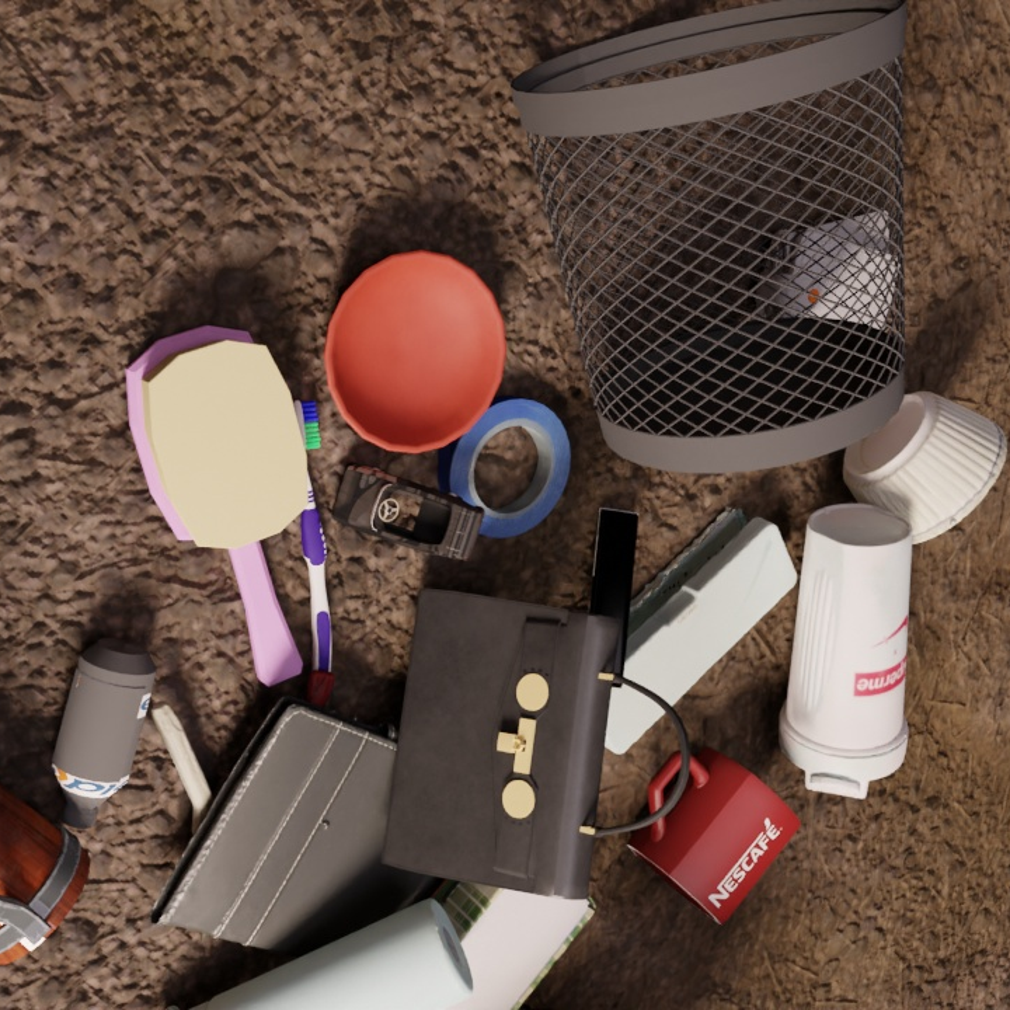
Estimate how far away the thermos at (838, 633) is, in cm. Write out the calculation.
Edges: (849, 504), (842, 795)
Real size parallel to the image plane ≈ 21.8 cm
Size in the image = √((849 − 842)² + (795 − 504)²) = 291 px
Focal length ≈ 1290 px
Distance from the camera = focal length × real size / size in the image = 1290 × 21.8 / 291 = 96.6 cm
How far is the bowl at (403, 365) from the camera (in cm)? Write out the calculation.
Edges: (415, 250), (415, 453)
Real size parallel to the image plane ≈ 12.5 cm
Size in the image = 453 − 250 = 203 px
Distance from the camera = focal length × real size / size in the image = 1290 × 12.5 / 203 = 79.4 cm
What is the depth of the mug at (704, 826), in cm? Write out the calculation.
Edges: (653, 777), (767, 869)
Real size parallel to the image plane ≈ 11.0 cm
Size in the image = √((767 − 653)² + (869 − 777)²) = 146 px
Distance from the camera = focal length × real size / size in the image = 1290 × 11.0 / 146 = 97.2 cm
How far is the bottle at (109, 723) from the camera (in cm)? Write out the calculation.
Edges: (125, 642), (74, 828)
Real size parallel to the image plane ≈ 11.3 cm
Size in the image = √((125 − 74)² + (828 − 642)²) = 193 px
Distance from the camera = focal length × real size / size in the image = 1290 × 11.3 / 193 = 75.5 cm
